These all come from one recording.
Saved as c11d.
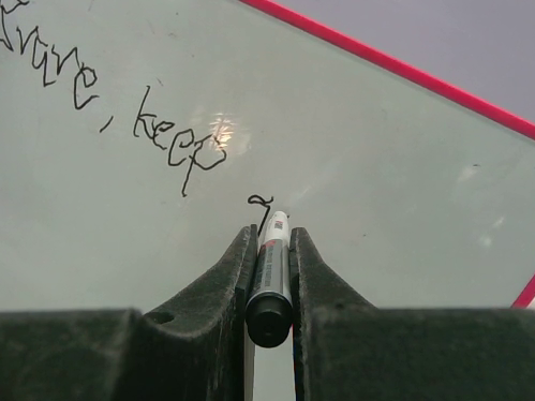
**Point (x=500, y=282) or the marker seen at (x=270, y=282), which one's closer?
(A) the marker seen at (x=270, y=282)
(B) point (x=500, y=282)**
A

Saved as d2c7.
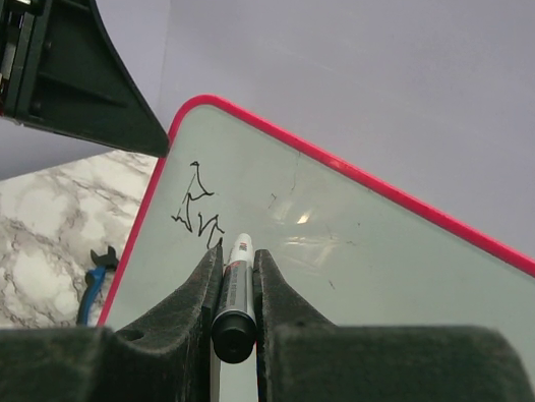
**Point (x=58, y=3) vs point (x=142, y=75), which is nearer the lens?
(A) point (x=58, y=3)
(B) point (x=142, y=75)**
A

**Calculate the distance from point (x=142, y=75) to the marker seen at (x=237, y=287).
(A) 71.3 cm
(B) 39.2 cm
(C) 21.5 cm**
A

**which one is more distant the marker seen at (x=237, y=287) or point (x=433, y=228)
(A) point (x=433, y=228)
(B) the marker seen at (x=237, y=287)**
A

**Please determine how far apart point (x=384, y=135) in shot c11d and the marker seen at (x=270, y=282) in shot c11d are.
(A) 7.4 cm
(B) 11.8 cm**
B

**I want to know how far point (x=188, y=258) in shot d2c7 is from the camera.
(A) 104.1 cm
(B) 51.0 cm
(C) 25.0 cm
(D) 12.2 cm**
C

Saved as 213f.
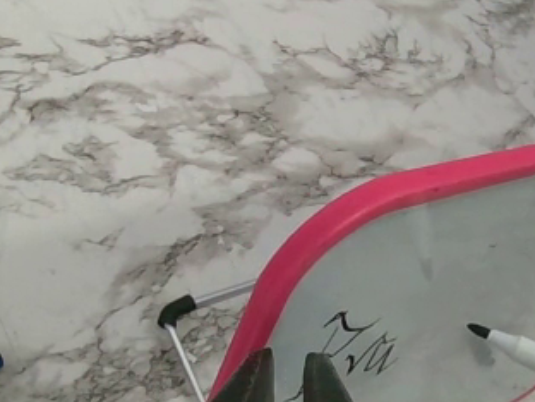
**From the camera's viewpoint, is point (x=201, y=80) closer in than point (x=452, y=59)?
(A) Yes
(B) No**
A

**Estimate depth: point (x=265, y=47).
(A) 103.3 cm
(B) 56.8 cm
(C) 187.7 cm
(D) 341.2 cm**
B

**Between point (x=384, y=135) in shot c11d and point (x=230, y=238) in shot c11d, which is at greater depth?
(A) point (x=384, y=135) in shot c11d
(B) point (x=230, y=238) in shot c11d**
B

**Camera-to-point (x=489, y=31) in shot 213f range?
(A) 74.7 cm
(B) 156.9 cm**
A

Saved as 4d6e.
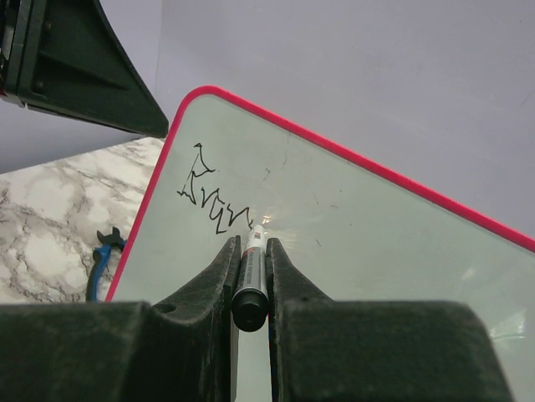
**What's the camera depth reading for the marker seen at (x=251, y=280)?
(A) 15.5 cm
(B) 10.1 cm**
B

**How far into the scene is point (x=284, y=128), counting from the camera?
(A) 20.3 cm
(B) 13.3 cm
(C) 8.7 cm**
A

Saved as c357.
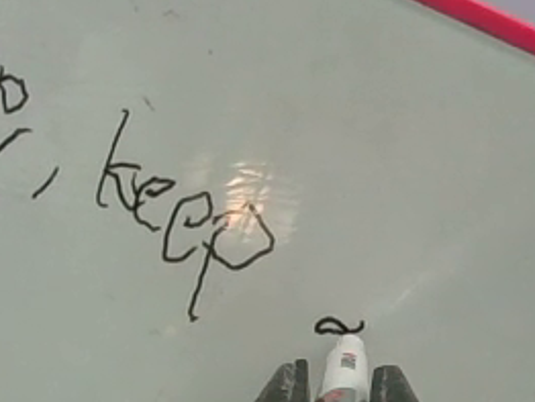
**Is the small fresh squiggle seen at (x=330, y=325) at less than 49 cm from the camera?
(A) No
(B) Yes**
B

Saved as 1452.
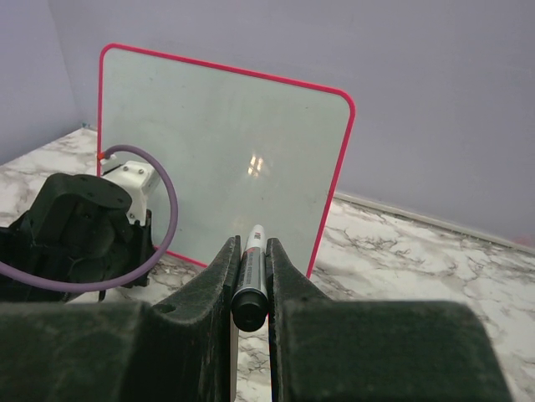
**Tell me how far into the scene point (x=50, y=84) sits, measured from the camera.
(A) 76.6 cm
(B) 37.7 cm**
A

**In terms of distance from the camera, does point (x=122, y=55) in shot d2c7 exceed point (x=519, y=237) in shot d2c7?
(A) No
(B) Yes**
B

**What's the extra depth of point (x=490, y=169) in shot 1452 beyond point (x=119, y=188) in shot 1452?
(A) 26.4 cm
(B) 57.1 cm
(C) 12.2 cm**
A

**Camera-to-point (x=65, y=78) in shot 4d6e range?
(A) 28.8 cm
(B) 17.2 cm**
B

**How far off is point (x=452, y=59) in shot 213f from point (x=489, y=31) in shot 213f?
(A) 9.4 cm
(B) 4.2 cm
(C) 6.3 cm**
A

